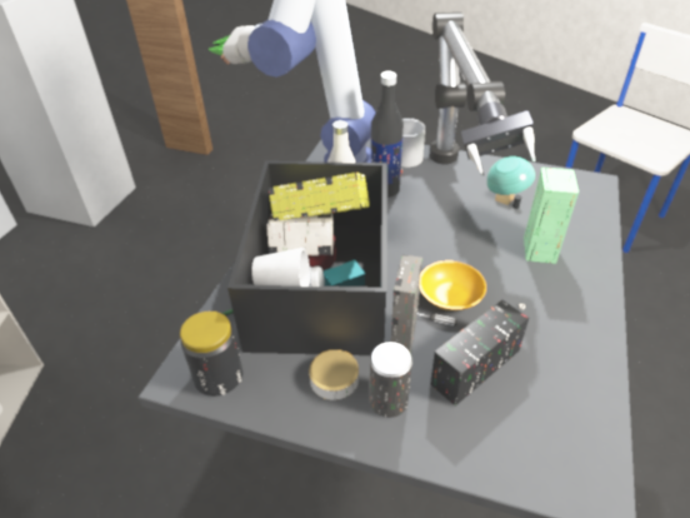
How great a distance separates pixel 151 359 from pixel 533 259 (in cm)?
155.1

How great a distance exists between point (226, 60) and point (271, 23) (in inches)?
8.66

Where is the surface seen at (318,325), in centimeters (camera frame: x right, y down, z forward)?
(-4.4, 11.6, 97.5)

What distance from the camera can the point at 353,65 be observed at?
128.3 centimetres

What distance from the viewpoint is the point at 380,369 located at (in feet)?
2.797

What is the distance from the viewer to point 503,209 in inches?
52.59

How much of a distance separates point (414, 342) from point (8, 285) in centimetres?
214.2

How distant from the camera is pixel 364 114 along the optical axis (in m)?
1.371

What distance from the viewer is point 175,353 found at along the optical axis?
3.415 feet

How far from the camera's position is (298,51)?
3.882 feet

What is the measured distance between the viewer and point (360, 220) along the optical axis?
1.287 m

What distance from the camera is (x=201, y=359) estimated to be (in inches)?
35.23

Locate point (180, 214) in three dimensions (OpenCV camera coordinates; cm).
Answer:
(-81.6, -22.3, 283.4)

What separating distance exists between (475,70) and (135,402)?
1.609 metres

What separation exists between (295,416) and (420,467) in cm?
22.1

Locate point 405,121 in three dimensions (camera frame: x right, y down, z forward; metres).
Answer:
(0.165, -0.367, 1.485)

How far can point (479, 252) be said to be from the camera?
122.5 cm

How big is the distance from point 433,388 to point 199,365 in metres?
0.395
